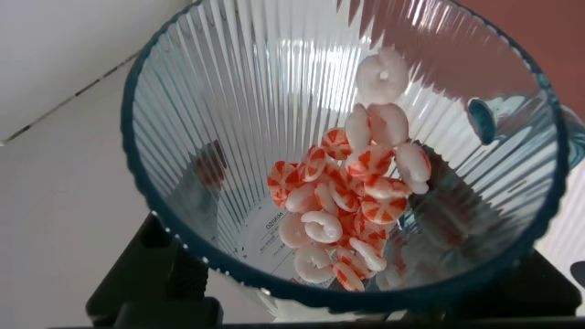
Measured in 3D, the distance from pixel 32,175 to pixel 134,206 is 136 mm.
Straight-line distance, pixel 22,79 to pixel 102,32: 103 mm.
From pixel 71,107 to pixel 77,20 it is 134 mm.
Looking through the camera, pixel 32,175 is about 376 mm away.
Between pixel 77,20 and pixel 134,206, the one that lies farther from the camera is pixel 134,206.
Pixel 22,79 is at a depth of 331 mm.
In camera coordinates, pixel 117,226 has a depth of 374 mm.
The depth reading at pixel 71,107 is 406 mm.
